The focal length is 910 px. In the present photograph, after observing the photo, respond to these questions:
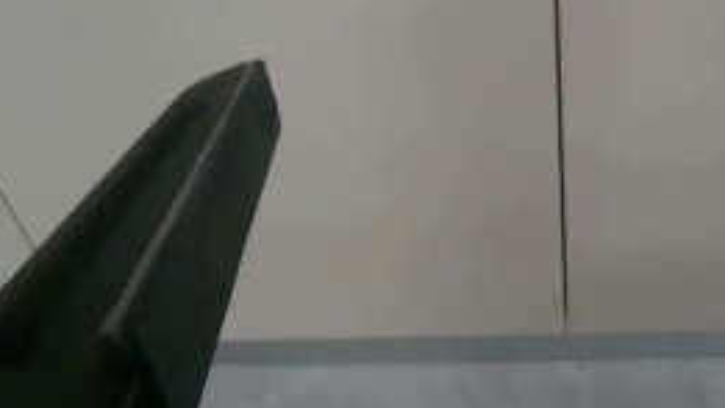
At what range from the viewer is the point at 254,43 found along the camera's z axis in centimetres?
51.9

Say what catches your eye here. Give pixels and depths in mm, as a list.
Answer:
- double cabinet doors (562, 6): 470 mm

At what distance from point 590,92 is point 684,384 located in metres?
0.366

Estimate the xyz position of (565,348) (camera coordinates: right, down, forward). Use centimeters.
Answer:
(18.0, 12.9, 79.5)

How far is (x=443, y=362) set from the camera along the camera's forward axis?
2.689 ft

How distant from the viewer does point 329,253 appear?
25.48 inches

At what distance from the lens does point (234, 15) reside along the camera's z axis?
506 millimetres

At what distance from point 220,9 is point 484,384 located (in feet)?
1.431

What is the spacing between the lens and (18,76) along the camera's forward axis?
1.848 feet

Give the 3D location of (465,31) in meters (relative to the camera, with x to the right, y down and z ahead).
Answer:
(0.056, -0.095, 0.491)

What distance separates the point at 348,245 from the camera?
640 mm

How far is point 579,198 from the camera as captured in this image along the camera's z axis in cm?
57.8

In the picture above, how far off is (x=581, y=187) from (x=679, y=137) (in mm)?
73

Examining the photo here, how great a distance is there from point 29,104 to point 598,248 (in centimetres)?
37.1

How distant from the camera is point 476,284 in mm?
656

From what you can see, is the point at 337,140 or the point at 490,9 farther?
the point at 337,140
